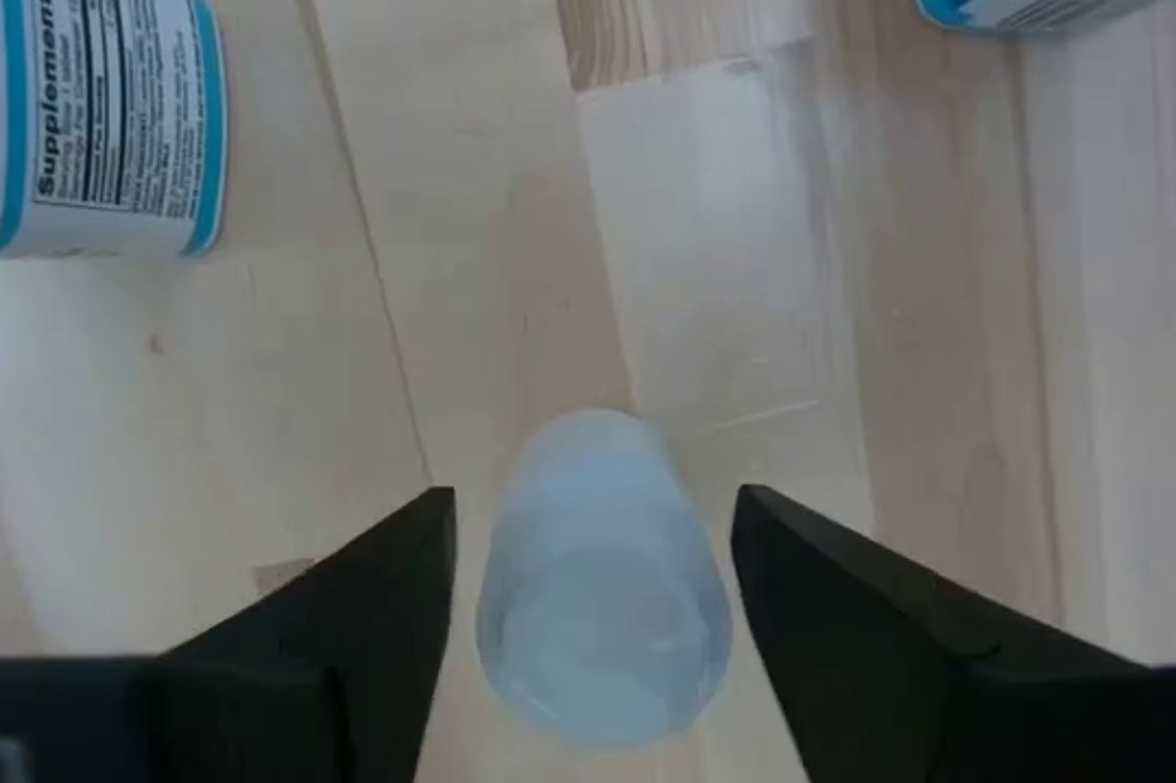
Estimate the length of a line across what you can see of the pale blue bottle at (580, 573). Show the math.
Actual span ≈ 3.1 cm
Edges: (489, 557), (727, 601)
Apparent span = √((727 − 489)² + (601 − 557)²) = 242 px
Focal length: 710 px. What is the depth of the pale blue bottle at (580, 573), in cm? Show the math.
Depth = focal length × actual span ÷ apparent span = 710 × 3.1 ÷ 242 = 9.1 cm
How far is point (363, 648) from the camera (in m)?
0.064
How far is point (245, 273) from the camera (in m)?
0.141
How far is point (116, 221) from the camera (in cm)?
10.8
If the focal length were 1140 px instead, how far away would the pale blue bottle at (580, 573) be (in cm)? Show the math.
Depth = focal length × actual span ÷ apparent span = 1140 × 3.1 ÷ 242 = 14.6 cm
